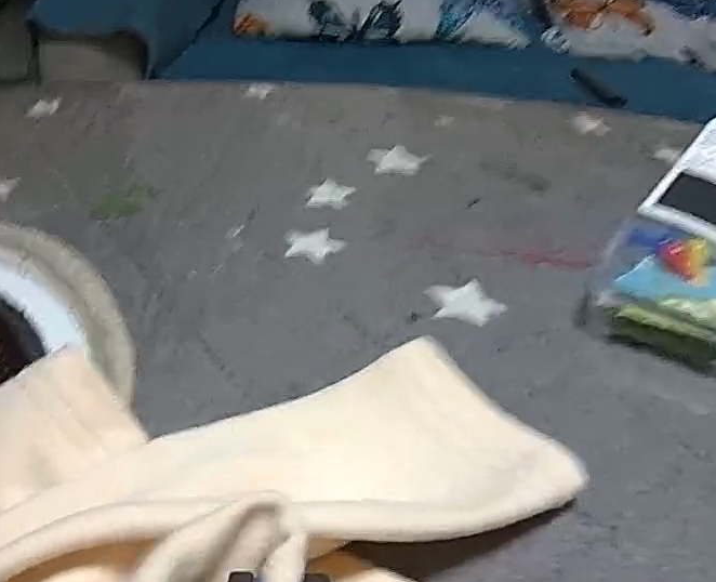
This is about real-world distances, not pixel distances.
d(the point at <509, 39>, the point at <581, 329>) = 1.410 metres.
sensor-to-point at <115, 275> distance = 0.328 metres.
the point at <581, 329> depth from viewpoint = 0.305 metres.
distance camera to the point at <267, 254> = 0.341 metres.
